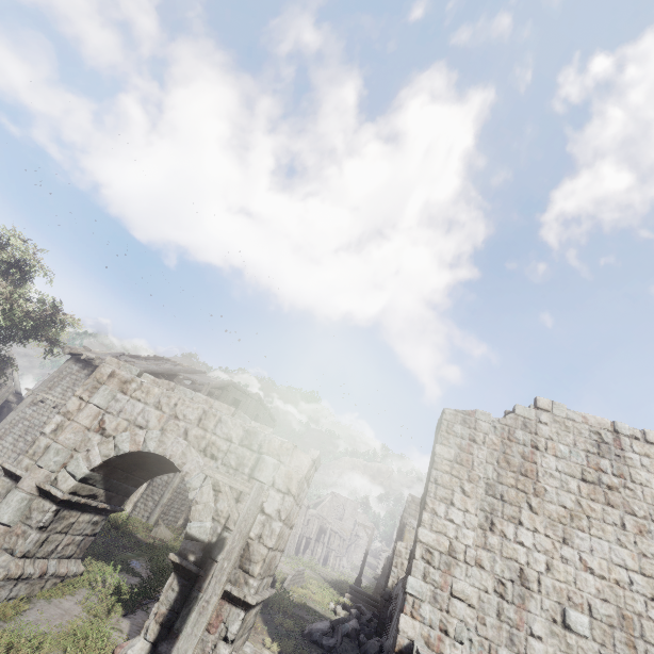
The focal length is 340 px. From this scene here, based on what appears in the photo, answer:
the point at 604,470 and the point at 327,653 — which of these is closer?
the point at 604,470

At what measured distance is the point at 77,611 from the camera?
873 cm

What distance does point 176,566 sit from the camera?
26.3 feet

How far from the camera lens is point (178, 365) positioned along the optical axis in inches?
968

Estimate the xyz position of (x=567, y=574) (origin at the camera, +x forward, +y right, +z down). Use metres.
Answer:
(7.91, 5.59, 5.79)

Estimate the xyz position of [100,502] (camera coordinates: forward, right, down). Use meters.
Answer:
(10.38, -6.90, 5.37)

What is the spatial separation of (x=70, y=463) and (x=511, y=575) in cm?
1163

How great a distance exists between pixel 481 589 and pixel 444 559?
1.02 m

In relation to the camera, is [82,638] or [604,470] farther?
[604,470]

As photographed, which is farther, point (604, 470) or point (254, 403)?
point (254, 403)

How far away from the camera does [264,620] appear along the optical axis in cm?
1266

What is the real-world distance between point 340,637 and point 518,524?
8748 millimetres

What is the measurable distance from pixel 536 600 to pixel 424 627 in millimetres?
2668

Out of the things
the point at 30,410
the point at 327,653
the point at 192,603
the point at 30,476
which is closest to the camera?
the point at 192,603

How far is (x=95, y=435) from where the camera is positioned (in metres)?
9.90

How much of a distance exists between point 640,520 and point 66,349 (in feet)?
84.8

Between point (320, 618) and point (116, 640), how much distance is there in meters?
10.1

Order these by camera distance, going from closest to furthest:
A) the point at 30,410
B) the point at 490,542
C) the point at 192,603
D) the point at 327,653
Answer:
the point at 192,603 → the point at 490,542 → the point at 327,653 → the point at 30,410

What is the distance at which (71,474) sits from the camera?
30.2ft

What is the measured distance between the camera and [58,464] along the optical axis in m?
9.35

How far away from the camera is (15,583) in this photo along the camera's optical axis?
8.20m

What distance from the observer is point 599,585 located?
7.75 meters

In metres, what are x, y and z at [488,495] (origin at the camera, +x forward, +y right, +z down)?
(8.97, 4.25, 4.48)
